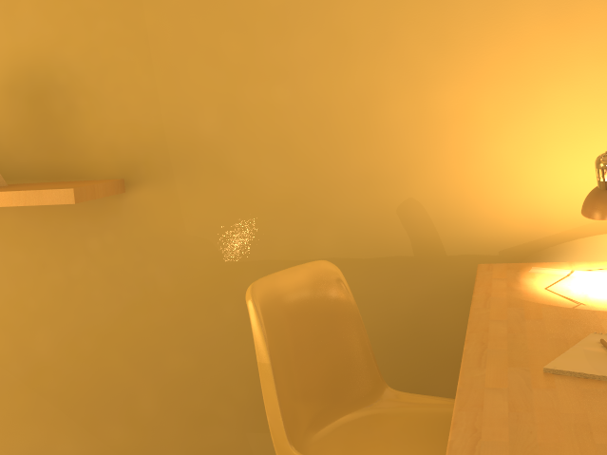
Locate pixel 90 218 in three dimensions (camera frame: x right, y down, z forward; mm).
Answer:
(-631, -28, 2518)

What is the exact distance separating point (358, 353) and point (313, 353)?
0.15 metres

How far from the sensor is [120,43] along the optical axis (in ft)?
7.94

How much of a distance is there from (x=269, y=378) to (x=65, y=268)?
1087 mm

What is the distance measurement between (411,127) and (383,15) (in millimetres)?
304

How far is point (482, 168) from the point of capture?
7.33 ft

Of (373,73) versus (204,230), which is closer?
(373,73)

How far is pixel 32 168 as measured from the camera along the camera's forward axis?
2.54 meters

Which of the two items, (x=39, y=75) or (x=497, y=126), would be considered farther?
(x=39, y=75)

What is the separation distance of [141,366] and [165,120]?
743 mm

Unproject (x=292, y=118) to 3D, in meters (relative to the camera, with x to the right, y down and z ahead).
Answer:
(-0.03, -0.30, 2.34)

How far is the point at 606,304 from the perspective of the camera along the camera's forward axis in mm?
1643

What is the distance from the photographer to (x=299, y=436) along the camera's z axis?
1791 millimetres

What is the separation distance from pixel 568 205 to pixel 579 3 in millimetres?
512

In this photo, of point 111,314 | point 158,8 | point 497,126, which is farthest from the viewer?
point 111,314

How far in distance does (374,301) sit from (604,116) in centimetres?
78

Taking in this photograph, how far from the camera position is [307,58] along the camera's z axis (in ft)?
7.55

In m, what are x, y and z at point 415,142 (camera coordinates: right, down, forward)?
(0.30, -0.23, 2.27)

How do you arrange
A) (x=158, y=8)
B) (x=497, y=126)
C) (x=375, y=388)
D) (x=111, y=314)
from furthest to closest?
(x=111, y=314) > (x=158, y=8) > (x=497, y=126) > (x=375, y=388)

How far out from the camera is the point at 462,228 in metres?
2.27

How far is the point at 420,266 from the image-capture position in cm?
231

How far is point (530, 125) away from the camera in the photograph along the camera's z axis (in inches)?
86.3
